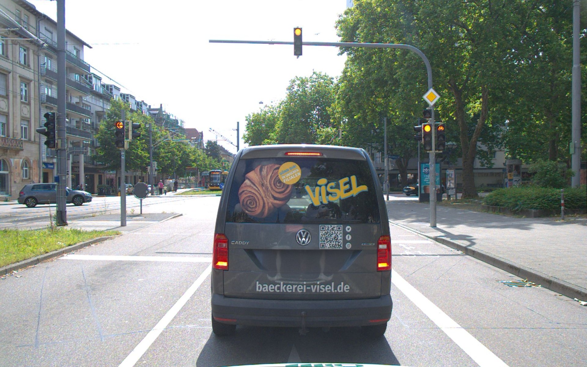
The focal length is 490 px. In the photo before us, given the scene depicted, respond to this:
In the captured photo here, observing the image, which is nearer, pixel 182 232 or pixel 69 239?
pixel 69 239

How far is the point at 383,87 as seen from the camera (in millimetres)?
32898

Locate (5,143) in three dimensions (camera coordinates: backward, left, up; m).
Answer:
(-44.76, 26.57, 3.18)

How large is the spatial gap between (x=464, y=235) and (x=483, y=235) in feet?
1.74

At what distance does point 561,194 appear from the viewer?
1778cm

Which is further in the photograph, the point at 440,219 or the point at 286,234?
the point at 440,219

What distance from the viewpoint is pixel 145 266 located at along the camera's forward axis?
8583 millimetres

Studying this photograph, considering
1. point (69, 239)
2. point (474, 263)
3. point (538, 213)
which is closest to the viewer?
point (474, 263)

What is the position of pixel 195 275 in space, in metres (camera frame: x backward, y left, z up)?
(-8.03, 1.66, -1.47)

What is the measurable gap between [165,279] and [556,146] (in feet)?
124

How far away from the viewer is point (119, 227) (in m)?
15.3

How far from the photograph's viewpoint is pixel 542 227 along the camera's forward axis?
46.0ft

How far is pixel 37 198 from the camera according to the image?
30.4 meters

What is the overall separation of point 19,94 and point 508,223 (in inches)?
1885

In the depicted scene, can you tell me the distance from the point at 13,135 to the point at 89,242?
43.0m

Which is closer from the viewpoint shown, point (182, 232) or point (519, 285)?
point (519, 285)

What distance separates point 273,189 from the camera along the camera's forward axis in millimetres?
4257

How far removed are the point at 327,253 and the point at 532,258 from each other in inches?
244

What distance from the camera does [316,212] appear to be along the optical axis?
21.2 feet

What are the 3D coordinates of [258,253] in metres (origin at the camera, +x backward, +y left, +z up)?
(-4.24, 0.34, -0.59)

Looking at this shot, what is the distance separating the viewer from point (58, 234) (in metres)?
12.0

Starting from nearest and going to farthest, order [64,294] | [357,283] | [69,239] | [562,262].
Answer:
1. [357,283]
2. [64,294]
3. [562,262]
4. [69,239]

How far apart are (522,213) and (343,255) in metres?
16.2
